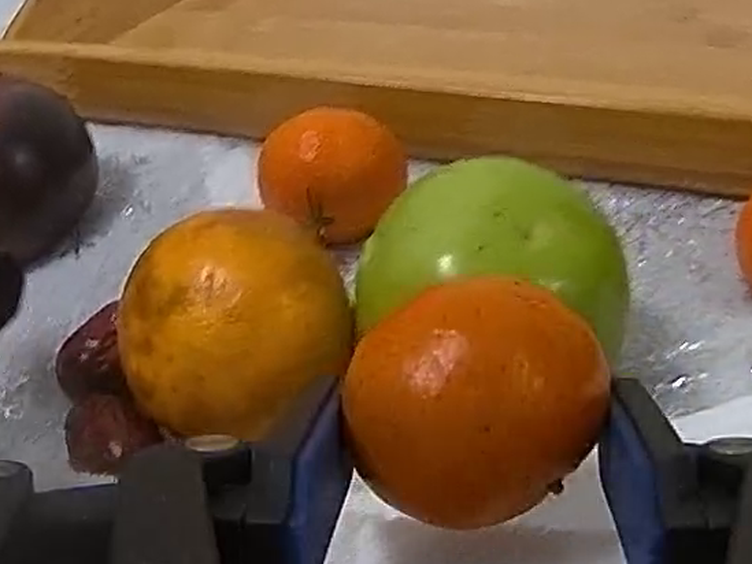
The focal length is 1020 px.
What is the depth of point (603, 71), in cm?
34.8
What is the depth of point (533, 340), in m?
0.128
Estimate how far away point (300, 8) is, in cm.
42.2
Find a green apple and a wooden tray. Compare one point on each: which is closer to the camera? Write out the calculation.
Green apple: at (469, 219), depth ~ 20.0 cm
Wooden tray: at (651, 45), depth ~ 36.9 cm
Compare the depths: 20.0 < 36.9
Closer to the camera: green apple
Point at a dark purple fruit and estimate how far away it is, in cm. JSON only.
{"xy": [4, 151], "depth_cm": 26.3}
